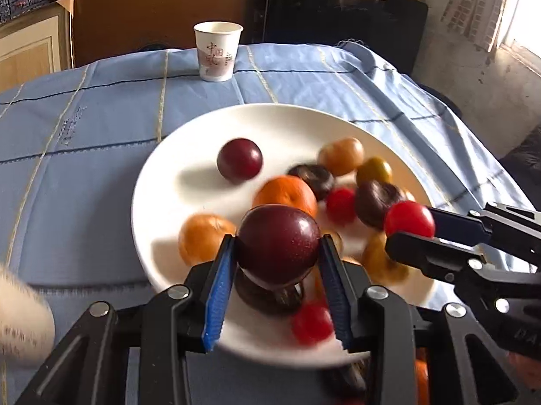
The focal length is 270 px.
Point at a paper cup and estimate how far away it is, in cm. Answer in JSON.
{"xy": [216, 38], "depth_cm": 33.3}
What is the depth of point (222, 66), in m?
0.373
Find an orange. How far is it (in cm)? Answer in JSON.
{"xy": [291, 191], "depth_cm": 18.6}
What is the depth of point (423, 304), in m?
0.148
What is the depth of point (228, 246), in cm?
10.9
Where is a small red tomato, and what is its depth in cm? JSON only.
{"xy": [409, 216], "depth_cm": 13.1}
